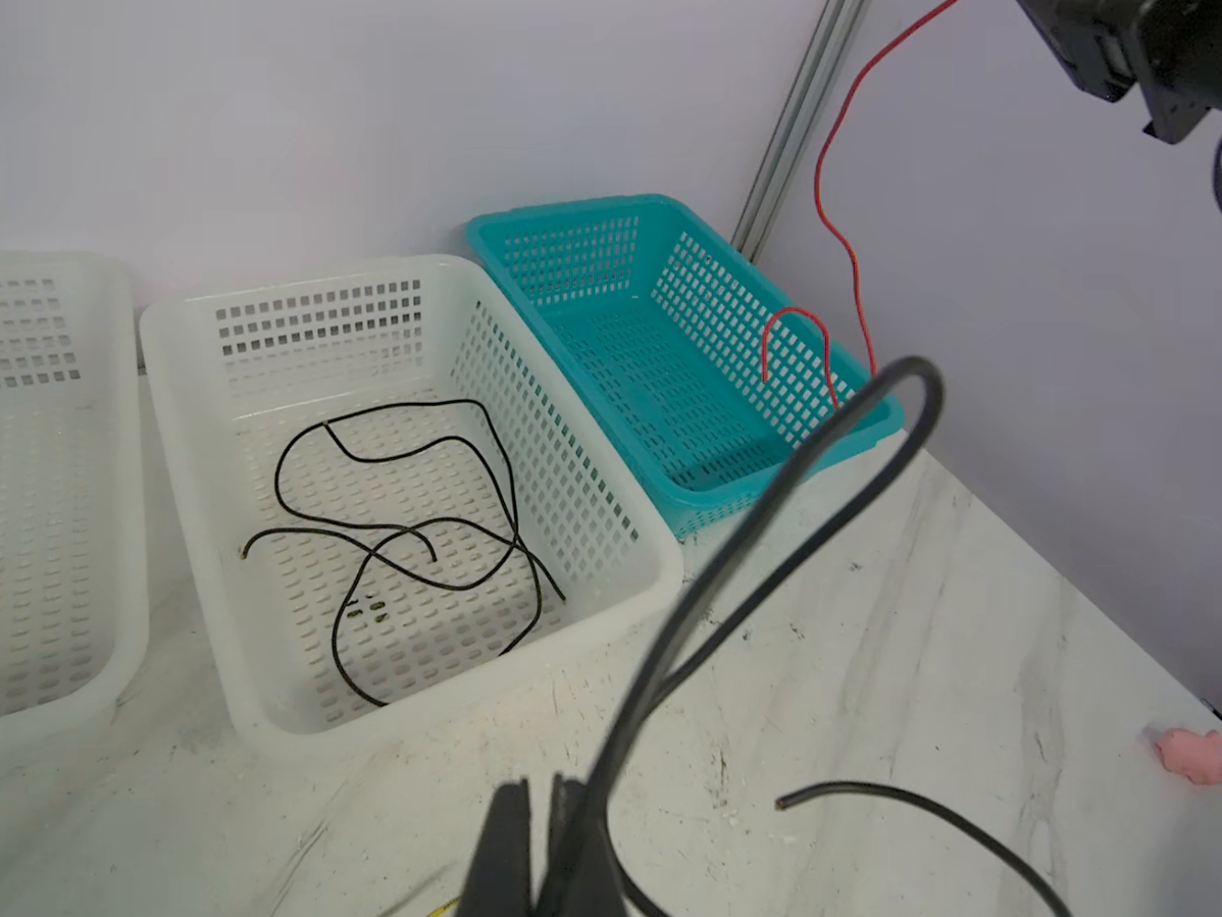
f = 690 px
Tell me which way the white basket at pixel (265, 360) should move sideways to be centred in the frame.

right

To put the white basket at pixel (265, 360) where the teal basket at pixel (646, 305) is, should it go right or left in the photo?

right

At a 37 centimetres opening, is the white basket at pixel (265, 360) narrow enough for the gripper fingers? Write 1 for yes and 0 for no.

1

